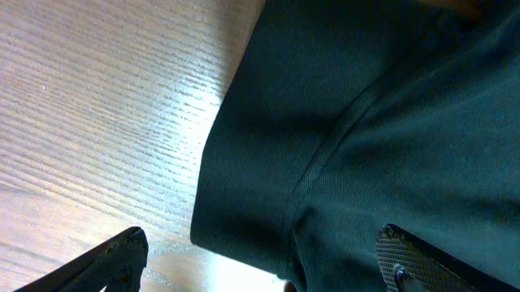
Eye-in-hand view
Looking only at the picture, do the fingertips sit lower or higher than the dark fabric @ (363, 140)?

lower

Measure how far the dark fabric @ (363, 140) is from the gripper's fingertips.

0.090 m

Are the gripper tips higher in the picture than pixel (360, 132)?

no

